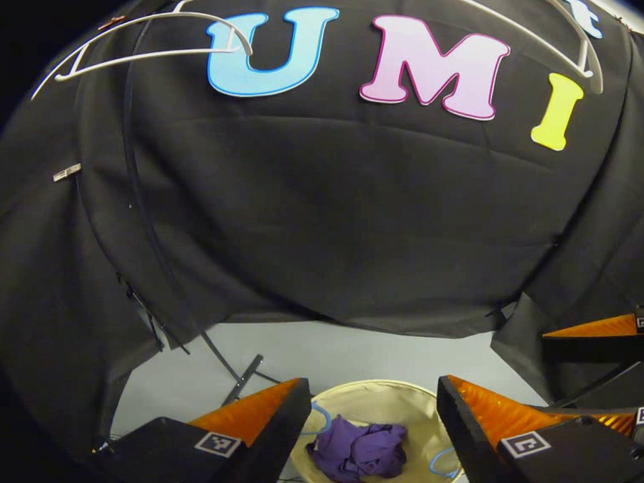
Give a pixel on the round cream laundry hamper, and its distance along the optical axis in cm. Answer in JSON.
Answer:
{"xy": [417, 415], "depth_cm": 52.3}

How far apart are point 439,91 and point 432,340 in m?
1.09

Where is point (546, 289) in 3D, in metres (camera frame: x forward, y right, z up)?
(0.807, 0.908, -0.215)

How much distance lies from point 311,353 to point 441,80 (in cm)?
115.9

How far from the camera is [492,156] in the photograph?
0.58 meters

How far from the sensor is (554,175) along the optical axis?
22.24 inches

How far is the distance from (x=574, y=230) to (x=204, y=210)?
1.26 metres

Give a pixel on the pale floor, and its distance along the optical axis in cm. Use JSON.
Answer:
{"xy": [341, 353], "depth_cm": 103.2}

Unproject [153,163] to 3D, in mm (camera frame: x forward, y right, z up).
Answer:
(650, -505, 259)

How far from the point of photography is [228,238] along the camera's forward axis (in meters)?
0.81

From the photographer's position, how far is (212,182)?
2.245ft

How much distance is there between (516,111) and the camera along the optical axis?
480 mm

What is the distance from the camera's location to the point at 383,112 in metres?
0.56

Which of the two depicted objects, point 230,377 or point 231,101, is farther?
point 230,377

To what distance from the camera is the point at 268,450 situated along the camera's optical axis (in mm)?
82

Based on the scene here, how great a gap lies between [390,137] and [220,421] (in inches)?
26.04

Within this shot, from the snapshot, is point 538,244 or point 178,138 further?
point 538,244

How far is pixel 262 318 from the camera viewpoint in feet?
3.73

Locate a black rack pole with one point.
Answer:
[130,116]

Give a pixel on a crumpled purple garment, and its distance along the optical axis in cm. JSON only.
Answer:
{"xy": [358, 451], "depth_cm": 52.3}

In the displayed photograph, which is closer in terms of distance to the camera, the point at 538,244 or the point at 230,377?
the point at 538,244
